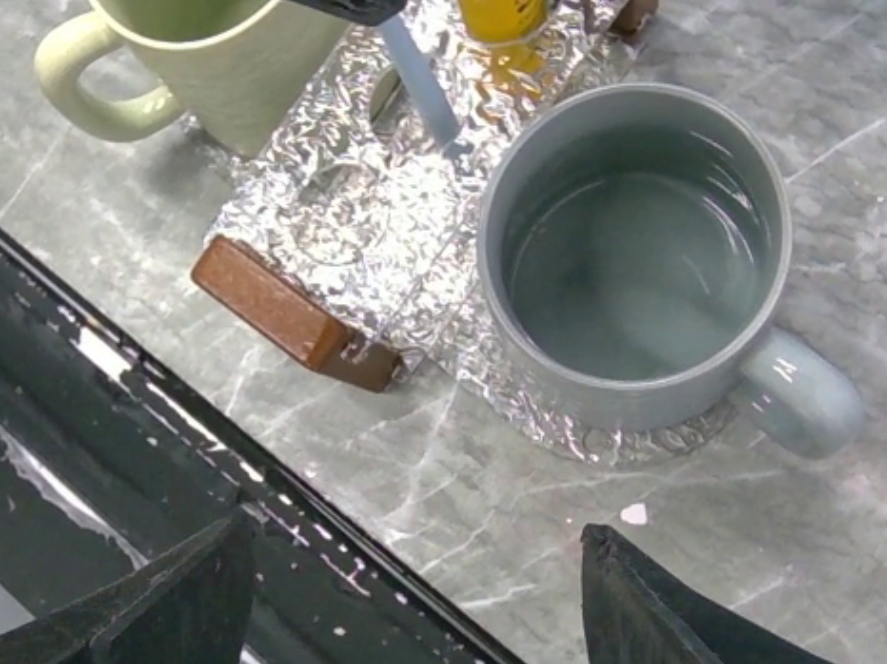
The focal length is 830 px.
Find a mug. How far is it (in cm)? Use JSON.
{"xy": [632, 210], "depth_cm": 30.8}
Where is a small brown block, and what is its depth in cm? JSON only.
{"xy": [263, 295], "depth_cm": 27.1}
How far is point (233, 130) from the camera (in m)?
0.326
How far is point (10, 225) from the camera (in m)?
0.388
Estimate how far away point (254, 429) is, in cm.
35.5
